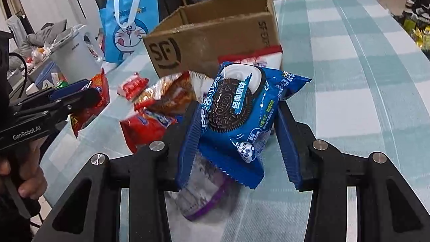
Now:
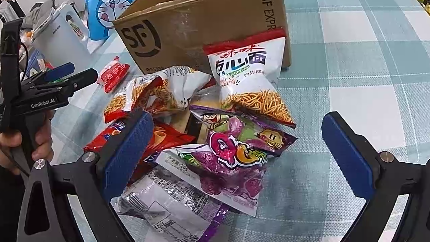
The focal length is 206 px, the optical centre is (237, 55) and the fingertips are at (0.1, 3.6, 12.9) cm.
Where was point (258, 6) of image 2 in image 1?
[256, 30]
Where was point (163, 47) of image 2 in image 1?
[182, 61]
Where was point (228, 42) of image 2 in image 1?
[237, 56]
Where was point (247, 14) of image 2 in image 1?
[251, 35]
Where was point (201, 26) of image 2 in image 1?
[213, 44]
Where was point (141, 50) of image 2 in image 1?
[164, 63]
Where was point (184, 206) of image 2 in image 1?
[198, 171]
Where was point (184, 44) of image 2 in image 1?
[200, 58]
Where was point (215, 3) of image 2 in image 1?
[225, 27]
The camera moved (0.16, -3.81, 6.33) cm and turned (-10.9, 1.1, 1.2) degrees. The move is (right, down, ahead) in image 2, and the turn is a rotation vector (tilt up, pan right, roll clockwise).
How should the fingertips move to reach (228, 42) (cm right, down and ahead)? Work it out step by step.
In image 1: (237, 56)
Lens distortion: small
Corrected for the turn = (237, 56) rotated by (10.9, -1.1, -1.2) degrees = (233, 16)
Parallax in y = 16 - 42 = -26 px
Pixels from centre = 16 - 55 = -39 px
Depth = (focal length · move down - pixels from centre · move ahead) / parallax = (206 · (-3.81) - (-39) · 6.33) / (-26) = (-784.86 - (-246.87)) / (-26) = -537.99 / (-26) = 20.7 cm
Right of the camera = (x - centre x) · depth / focal length = (228 - 237) · 20.7 / 206 = -0.9 cm
Down from the camera = (y - centre y) · depth / focal length = (42 - 55) · 20.7 / 206 = -1.3 cm
Offset = (right, down, depth) - fingertips = (-0.9, -1.3, 20.7) - (0.1, 3.6, 12.9) = (-1.0, -4.9, 7.8) cm
If I closed now, would that point be between the fingertips? no
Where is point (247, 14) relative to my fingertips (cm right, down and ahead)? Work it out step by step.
In image 1: (251, 35)
Lens distortion: small
Corrected for the turn = (251, 35) rotated by (10.9, -1.1, -1.2) degrees = (247, -6)
Parallax in y = -6 - 14 = -20 px
Pixels from centre = -6 - 55 = -61 px
Depth = (focal length · move down - pixels from centre · move ahead) / parallax = (206 · (-3.81) - (-61) · 6.33) / (-20) = (-784.86 - (-386.13)) / (-20) = -398.73 / (-20) = 19.9 cm
Right of the camera = (x - centre x) · depth / focal length = (247 - 237) · 19.9 / 206 = 1.0 cm
Down from the camera = (y - centre y) · depth / focal length = (14 - 55) · 19.9 / 206 = -4.0 cm
Offset = (right, down, depth) - fingertips = (1.0, -4.0, 19.9) - (0.1, 3.6, 12.9) = (0.9, -7.6, 7.0) cm
If I closed now, would that point be between the fingertips? no
